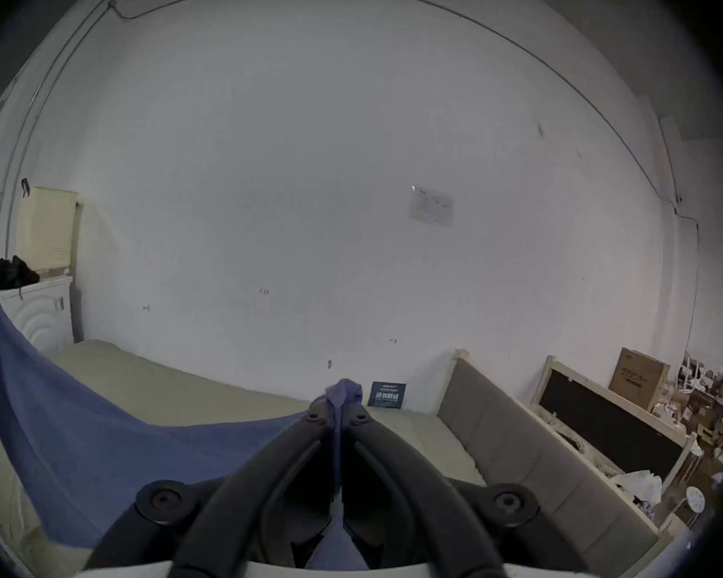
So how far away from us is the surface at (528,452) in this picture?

Around 50.2 cm.

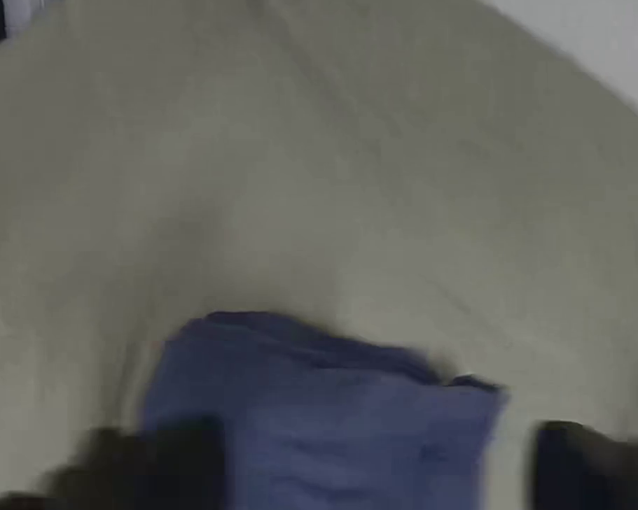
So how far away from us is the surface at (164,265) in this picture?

Around 25.4 cm.

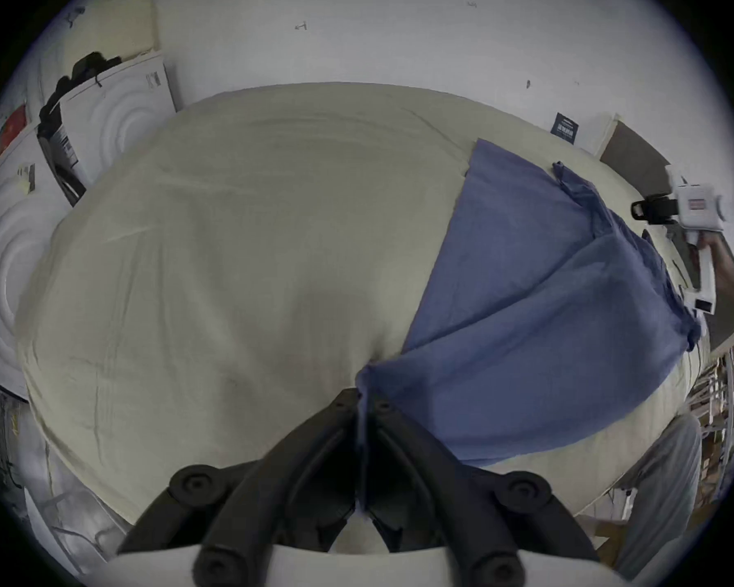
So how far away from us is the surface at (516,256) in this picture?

Around 17.3 cm.

